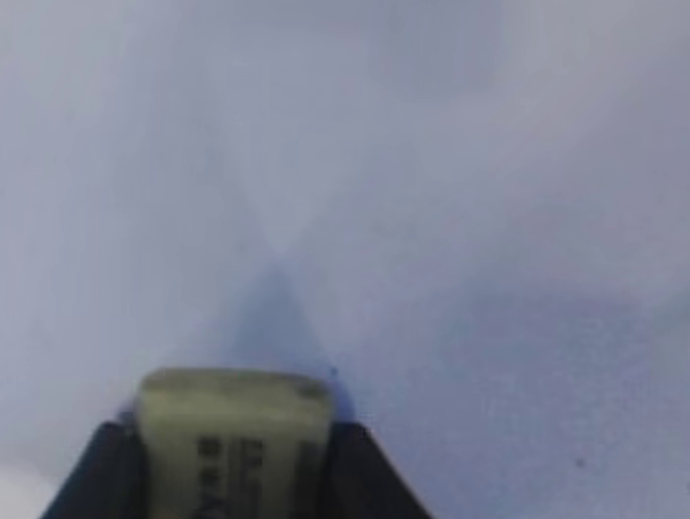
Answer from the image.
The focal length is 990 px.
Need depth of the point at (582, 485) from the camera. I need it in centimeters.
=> 11.9 cm
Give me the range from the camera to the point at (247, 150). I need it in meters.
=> 0.103 m
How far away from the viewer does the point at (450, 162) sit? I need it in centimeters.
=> 10.5 cm
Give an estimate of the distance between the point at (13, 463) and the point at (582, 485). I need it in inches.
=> 2.6 in
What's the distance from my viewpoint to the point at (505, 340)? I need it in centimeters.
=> 11.2 cm
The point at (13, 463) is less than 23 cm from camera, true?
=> yes
